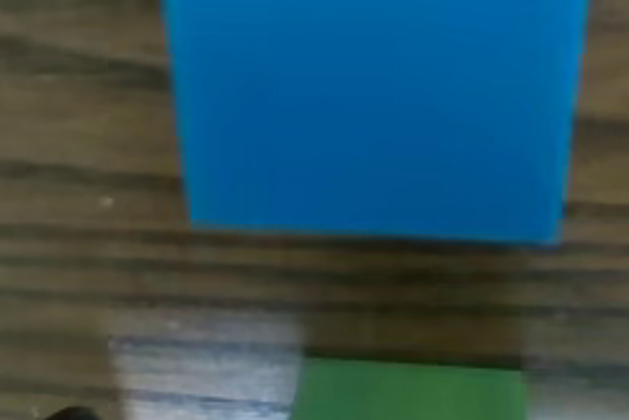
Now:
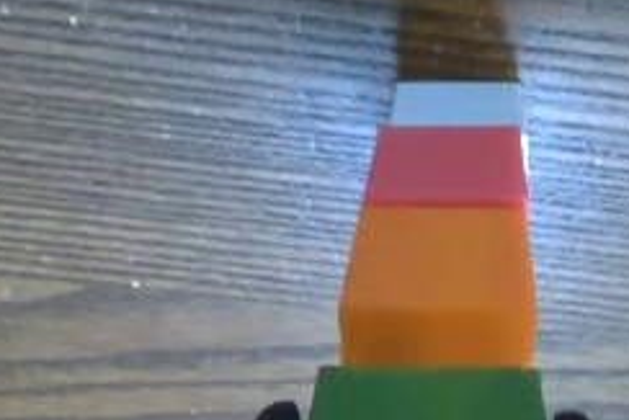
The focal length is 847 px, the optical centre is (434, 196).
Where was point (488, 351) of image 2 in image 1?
moved
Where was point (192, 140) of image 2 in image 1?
out of view
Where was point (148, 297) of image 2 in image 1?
out of view
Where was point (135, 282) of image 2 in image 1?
out of view
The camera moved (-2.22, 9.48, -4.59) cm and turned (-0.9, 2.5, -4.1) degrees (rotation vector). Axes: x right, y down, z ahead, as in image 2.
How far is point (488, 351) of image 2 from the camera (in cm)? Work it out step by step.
Same point in image 1: it moved, so can't triangulate
Depth ≈ 10.7 cm
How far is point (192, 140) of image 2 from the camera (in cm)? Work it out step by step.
Same point in image 1: out of view, so can't triangulate
Depth ≈ 18.3 cm
